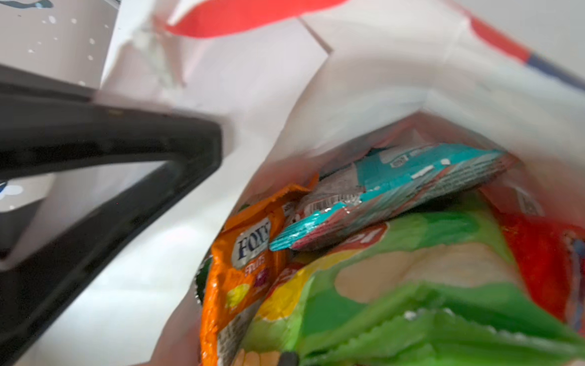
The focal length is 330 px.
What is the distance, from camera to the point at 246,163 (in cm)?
11.3

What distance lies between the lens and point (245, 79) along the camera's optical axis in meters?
0.093

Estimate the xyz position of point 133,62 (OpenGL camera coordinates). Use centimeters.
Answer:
(-3.5, 2.5, -7.5)

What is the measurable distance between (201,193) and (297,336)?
0.051 meters

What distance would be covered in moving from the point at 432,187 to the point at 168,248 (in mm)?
104

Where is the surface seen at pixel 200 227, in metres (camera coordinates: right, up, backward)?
(-0.032, -0.014, -0.118)

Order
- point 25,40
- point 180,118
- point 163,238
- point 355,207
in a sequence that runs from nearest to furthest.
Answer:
1. point 180,118
2. point 163,238
3. point 355,207
4. point 25,40

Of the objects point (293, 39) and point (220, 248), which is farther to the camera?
point (220, 248)

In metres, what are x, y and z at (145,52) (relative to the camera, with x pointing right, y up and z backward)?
(-0.032, 0.027, -0.074)

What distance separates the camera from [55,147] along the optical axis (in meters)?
0.068

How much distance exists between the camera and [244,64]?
89mm

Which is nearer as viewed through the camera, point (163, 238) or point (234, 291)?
point (163, 238)

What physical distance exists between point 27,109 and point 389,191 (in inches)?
4.57

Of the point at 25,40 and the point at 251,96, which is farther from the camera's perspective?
the point at 25,40

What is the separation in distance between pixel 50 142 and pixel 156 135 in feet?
0.070

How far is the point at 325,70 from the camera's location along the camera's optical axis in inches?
4.20

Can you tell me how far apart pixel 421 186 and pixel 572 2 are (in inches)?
11.25

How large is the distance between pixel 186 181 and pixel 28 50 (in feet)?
2.129

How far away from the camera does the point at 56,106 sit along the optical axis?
70 millimetres

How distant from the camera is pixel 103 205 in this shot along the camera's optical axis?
92 mm

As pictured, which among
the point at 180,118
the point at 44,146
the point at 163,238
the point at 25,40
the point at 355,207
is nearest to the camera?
the point at 44,146

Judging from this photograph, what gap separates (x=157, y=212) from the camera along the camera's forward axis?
0.094 metres

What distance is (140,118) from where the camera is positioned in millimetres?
80
